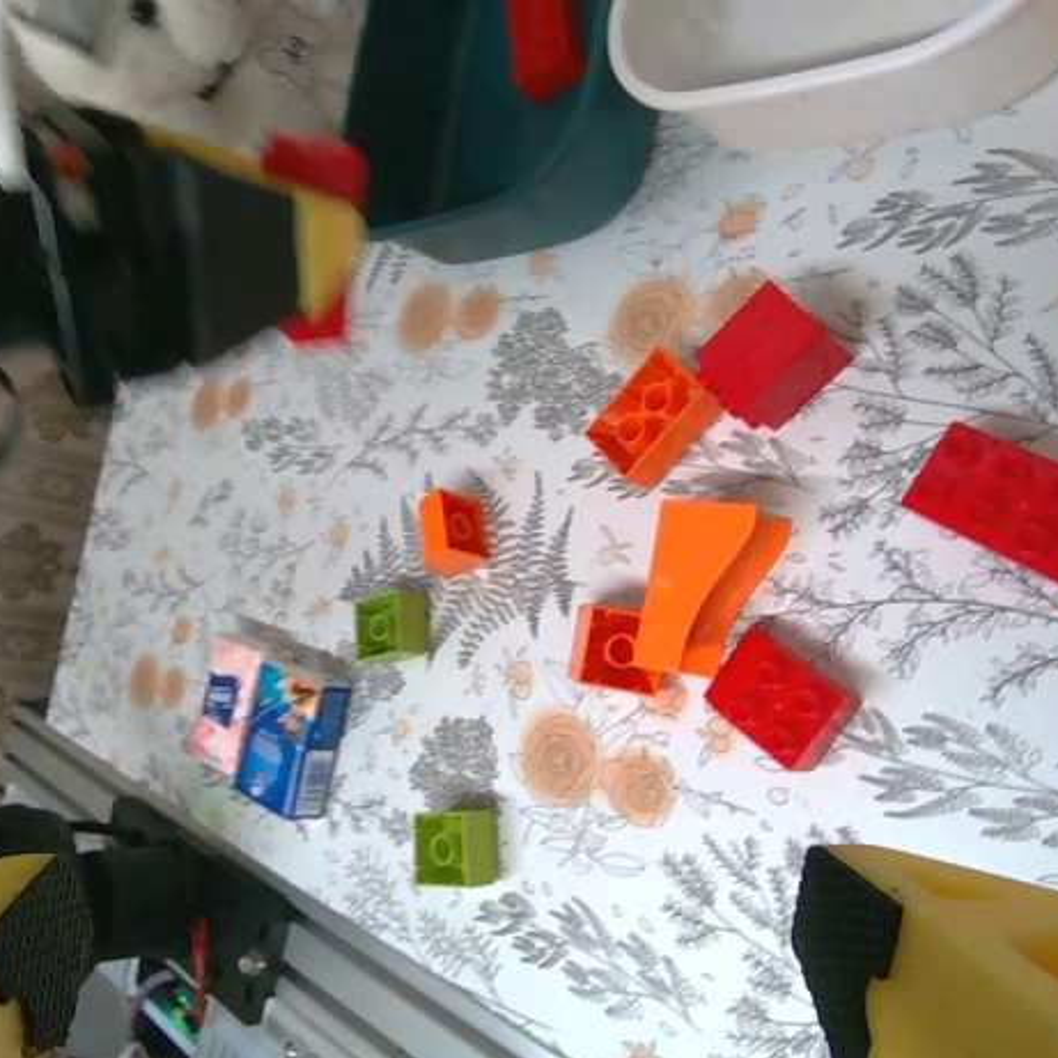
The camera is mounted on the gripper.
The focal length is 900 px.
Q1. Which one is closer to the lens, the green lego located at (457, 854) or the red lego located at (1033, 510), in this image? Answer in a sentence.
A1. The red lego is closest.

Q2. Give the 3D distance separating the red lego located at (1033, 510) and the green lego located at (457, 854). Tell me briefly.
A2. Approximately 10.1 inches.

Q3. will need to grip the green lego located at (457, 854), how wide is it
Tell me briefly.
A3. Something like 1.5 inches.

